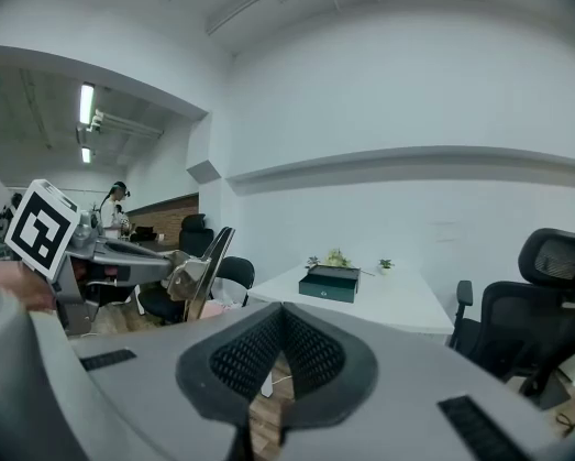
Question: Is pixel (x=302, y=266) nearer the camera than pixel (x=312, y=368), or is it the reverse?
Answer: Pixel (x=312, y=368).

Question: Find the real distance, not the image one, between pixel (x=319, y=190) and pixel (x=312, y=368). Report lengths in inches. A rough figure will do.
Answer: 45 inches.

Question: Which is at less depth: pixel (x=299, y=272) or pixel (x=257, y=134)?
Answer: Pixel (x=299, y=272).

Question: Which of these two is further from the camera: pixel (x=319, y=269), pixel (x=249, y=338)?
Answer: Pixel (x=319, y=269).

